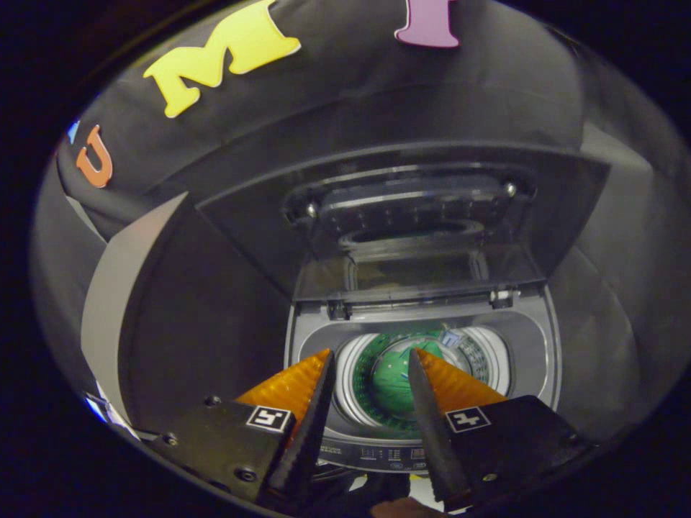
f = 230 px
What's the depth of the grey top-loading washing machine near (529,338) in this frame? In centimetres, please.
22.8 cm
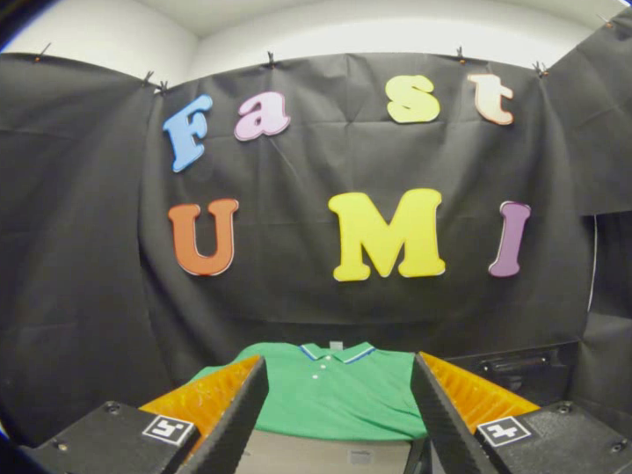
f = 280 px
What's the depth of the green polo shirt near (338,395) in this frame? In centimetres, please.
36.6 cm
